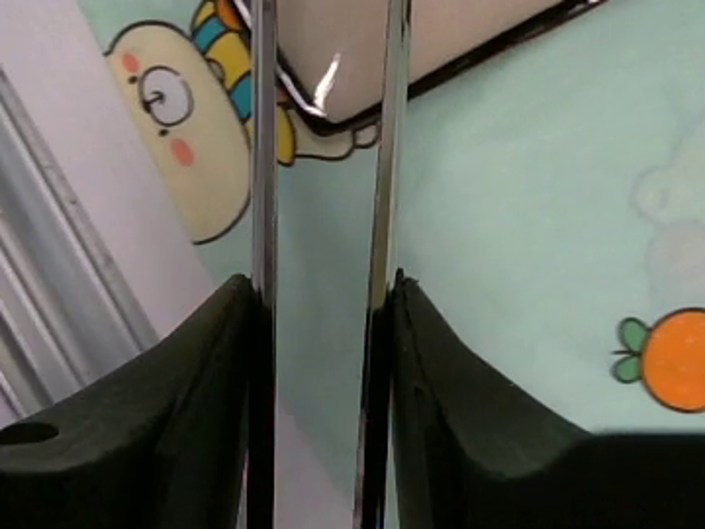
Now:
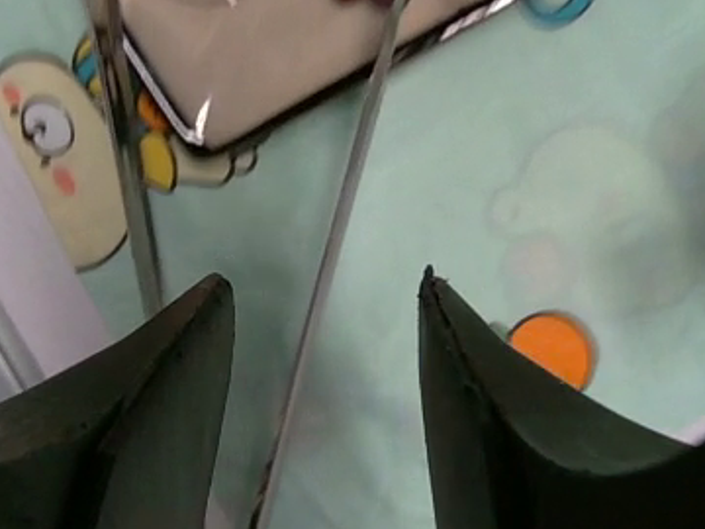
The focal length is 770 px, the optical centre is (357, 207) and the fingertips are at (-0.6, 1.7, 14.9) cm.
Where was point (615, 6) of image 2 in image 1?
out of view
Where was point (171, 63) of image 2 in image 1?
[292, 32]
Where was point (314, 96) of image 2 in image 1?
[444, 68]
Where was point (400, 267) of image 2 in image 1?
[528, 253]
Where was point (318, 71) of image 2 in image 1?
[449, 40]
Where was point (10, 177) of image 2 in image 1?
[129, 146]
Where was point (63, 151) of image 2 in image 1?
[181, 121]
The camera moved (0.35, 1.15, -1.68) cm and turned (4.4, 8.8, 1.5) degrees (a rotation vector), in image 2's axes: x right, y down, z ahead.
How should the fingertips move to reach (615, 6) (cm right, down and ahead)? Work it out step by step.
In image 1: out of view, so can't triangulate
Estimated depth ≈ 25.2 cm
Right of the camera = (x - centre x) × depth / focal length = (615 - 357) × 25.2 / 770 = 8.4 cm
Down from the camera = (y - centre y) × depth / focal length = (6 - 207) × 25.2 / 770 = -6.6 cm
From the fingertips = (right, down, depth) - fingertips = (8.4, -6.6, 25.2) - (-0.6, 1.7, 14.9) = (9.0, -8.3, 10.3) cm
If I closed now, would that point be between the fingertips? no
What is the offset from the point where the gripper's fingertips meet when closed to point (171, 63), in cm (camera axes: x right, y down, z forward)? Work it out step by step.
In image 1: (292, 32)
Lens distortion: small
Corrected for the turn = (292, 32) rotated by (-4.4, -8.8, -1.5) degrees = (168, 93)
Parallax in y = 93 - 63 = 30 px
Pixels from centre = 93 - 207 = -114 px
Depth = (focal length × move down - pixels from centre × move ahead) / parallax = (770 × 1.15 - (-114) × (-1.68)) / 30 = (885.5 - 191.52) / 30 = 693.98 / 30 = 23.1 cm
Right of the camera = (x - centre x) × depth / focal length = (171 - 357) × 23.1 / 770 = -5.6 cm
Down from the camera = (y - centre y) × depth / focal length = (63 - 207) × 23.1 / 770 = -4.3 cm
From the fingertips = (right, down, depth) - fingertips = (-5.6, -4.3, 23.1) - (-0.6, 1.7, 14.9) = (-5.0, -6.0, 8.2) cm
If I closed now, would that point be between the fingertips? no
